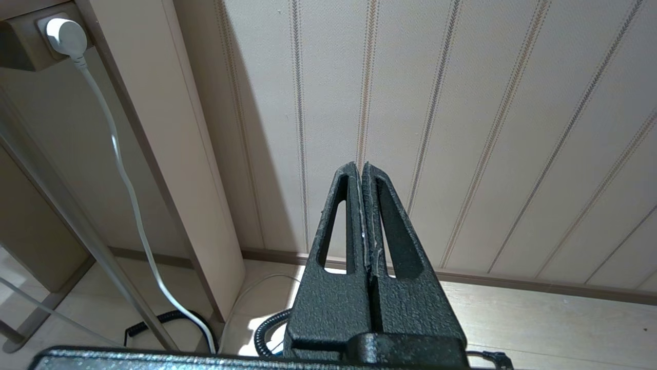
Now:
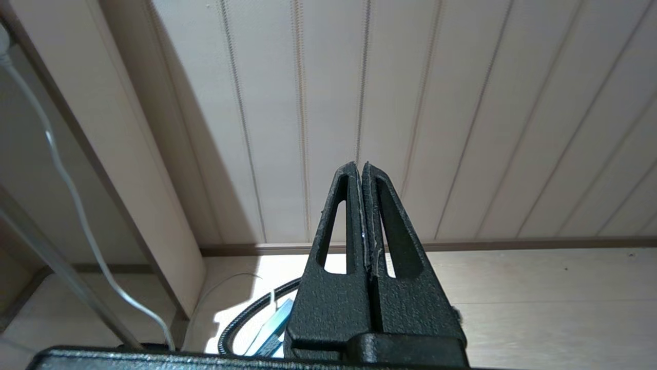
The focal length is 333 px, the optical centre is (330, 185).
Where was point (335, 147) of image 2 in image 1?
[394, 166]
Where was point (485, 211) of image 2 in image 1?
[552, 251]
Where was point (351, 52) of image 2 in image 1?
[426, 68]
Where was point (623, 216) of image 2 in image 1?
out of view
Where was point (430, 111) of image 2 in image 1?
[506, 139]
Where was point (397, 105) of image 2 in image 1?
[469, 129]
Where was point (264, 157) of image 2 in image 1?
[317, 168]
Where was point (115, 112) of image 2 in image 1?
[177, 114]
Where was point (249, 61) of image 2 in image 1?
[315, 70]
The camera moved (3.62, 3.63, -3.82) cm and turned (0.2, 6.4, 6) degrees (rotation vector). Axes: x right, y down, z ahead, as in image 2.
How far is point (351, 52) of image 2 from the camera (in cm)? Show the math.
Same point in image 1: (426, 68)
Lens distortion: small
With the camera's turn undone = (426, 68) rotated by (-0.2, -6.4, -6) degrees = (375, 65)
Disparity in x = 375 - 351 = 24 px
Pixels from centre = 375 - 330 = 45 px
Depth = (focal length * move right - pixels from centre * move ahead) / disparity = (333 * 3.62 - 45 * (-3.82)) / 24 = (1205.46 - (-171.9)) / 24 = 1377.36 / 24 = 57.4 cm
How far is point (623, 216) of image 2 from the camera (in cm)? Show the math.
Same point in image 1: out of view, so can't triangulate
Estimated depth: about 81.4 cm
